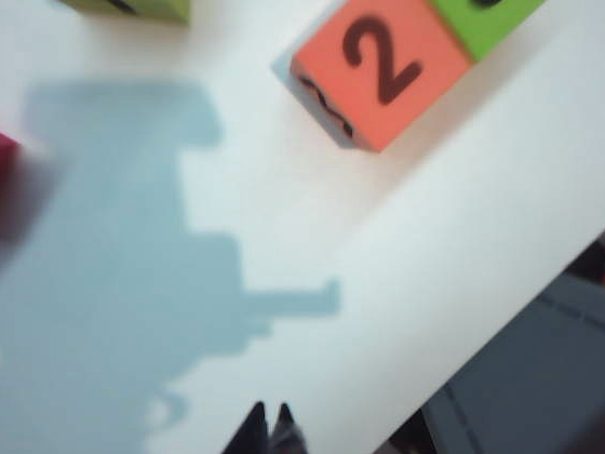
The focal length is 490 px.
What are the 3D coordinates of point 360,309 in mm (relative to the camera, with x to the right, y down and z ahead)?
(31, 44, 262)

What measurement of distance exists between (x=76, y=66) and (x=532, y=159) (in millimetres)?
223

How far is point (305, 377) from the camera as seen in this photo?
270mm

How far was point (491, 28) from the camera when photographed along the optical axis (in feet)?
0.596

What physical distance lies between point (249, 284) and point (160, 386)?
0.074 m

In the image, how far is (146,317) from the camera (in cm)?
25.6

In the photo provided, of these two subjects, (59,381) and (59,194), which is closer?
(59,194)

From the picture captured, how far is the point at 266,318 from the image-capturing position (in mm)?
260

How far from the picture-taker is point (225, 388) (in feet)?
0.881

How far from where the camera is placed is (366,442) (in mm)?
281

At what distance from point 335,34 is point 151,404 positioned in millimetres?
210

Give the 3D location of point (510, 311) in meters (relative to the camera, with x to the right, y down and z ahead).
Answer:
(0.115, 0.047, 0.269)

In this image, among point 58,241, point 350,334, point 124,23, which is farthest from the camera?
point 350,334

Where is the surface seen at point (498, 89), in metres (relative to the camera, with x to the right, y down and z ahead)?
(0.096, -0.067, 0.237)

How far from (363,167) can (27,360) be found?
19.9cm

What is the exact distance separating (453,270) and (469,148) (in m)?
0.065

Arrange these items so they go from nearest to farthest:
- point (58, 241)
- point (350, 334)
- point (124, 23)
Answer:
point (124, 23)
point (58, 241)
point (350, 334)

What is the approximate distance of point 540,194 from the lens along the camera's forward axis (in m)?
0.253

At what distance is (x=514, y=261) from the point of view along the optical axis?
0.857ft

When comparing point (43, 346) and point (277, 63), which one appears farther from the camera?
point (43, 346)

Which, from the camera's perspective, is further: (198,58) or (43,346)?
(43,346)

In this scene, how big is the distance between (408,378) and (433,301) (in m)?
0.047

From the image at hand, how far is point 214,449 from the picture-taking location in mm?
276
